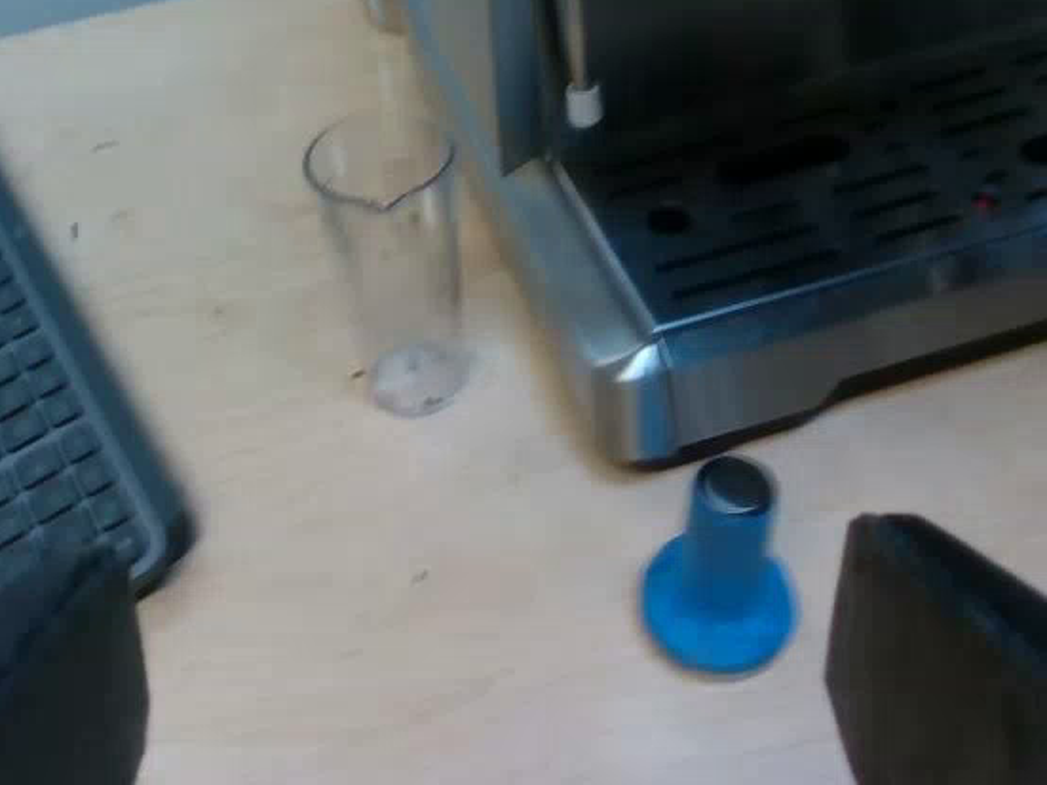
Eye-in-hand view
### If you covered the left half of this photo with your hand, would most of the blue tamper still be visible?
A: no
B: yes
B

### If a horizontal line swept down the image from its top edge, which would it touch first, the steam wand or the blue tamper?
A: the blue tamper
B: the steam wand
B

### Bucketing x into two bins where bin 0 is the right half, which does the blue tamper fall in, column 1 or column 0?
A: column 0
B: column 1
A

